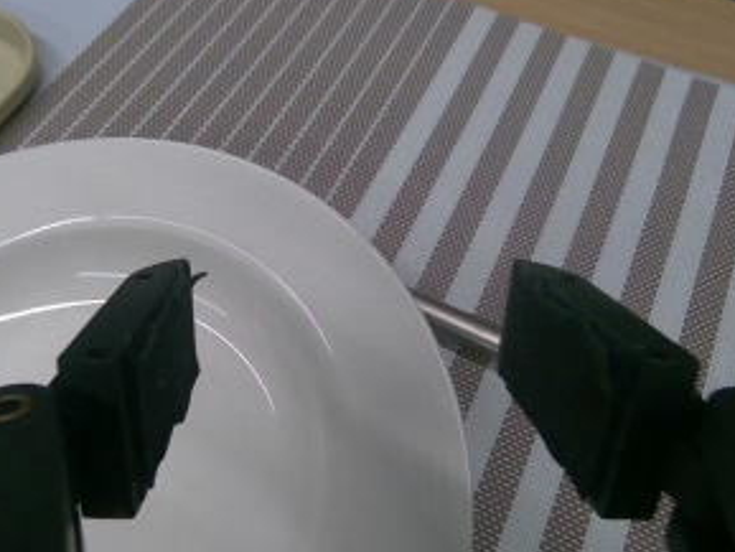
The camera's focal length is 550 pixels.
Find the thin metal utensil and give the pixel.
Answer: column 459, row 326
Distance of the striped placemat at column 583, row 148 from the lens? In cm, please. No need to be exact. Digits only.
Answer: 25
